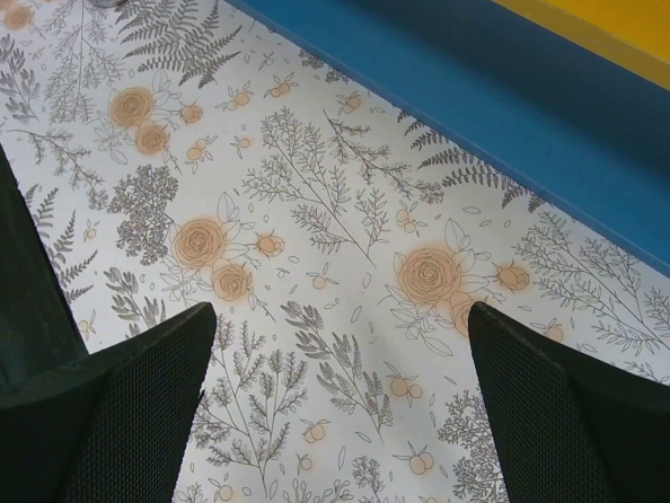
Point column 424, row 40 and point column 563, row 218: which of them is farther from the lens?
=> point column 424, row 40
I'm trying to figure out if point column 328, row 226 or point column 196, row 47 is closer to the camera. Which?
=> point column 328, row 226
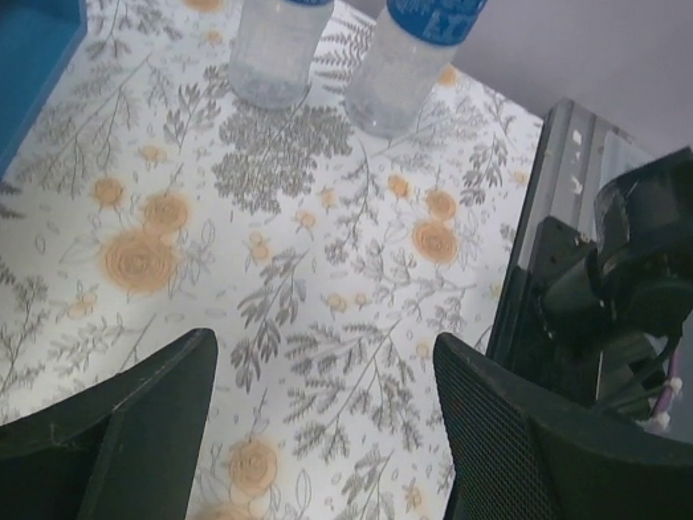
Point column 313, row 161 and point column 245, row 391: which of them is farther from the lens?
=> point column 313, row 161
I'm trying to figure out if point column 129, row 27 or point column 341, row 438 is closer to the camera. Which?
=> point column 341, row 438
